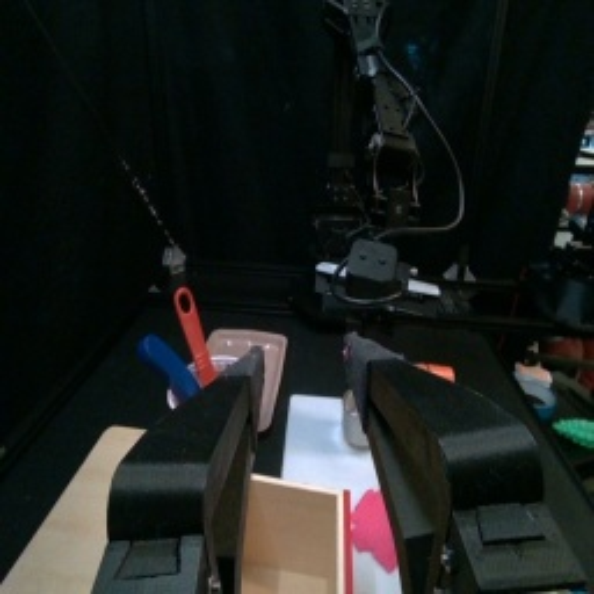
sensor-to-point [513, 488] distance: 6 centimetres
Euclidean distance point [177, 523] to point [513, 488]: 6 centimetres
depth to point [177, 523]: 6 centimetres
